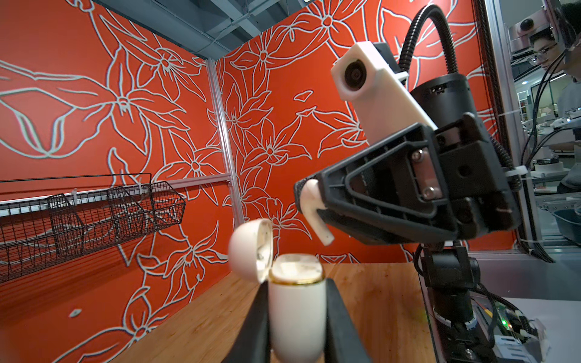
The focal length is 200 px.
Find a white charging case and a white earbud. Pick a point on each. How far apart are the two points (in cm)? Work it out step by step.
White charging case: pixel (297, 317), depth ≈ 6.7 cm
White earbud: pixel (314, 206), depth ≈ 10.0 cm
Offset across the image ≈ 3.1 cm
Depth offset = 10.0 − 6.7 = 3.3 cm
Straight-line distance = √(offset across the image² + depth offset²) = √(3.1² + 3.3²) = 4.5 cm
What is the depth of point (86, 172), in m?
0.542
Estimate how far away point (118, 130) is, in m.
0.622
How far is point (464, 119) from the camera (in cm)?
12.1
